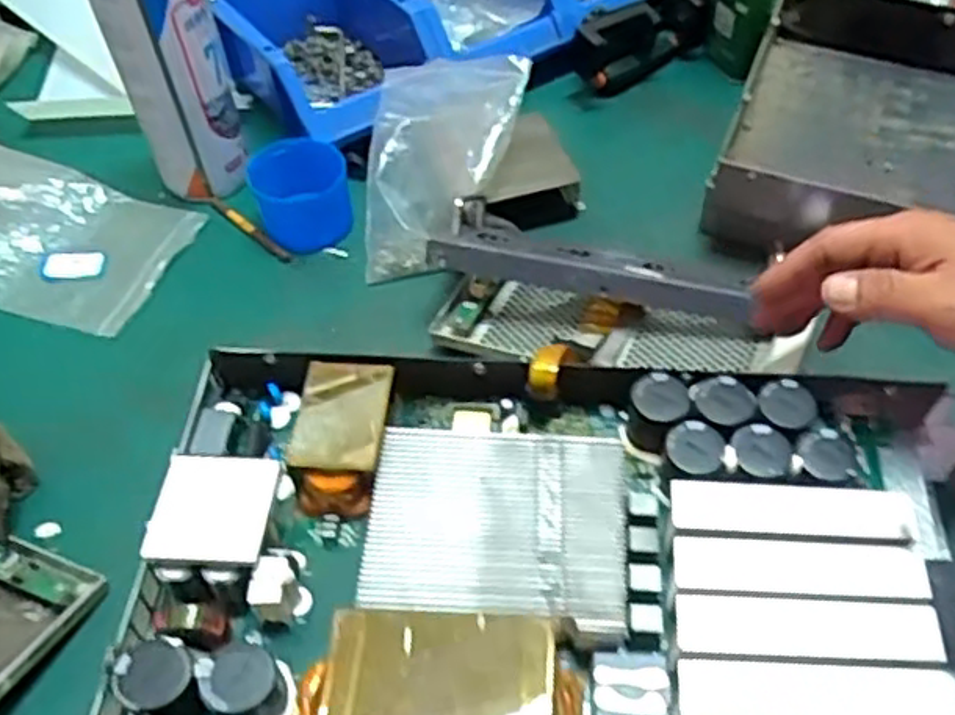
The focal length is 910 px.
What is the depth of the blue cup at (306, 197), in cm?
62.4
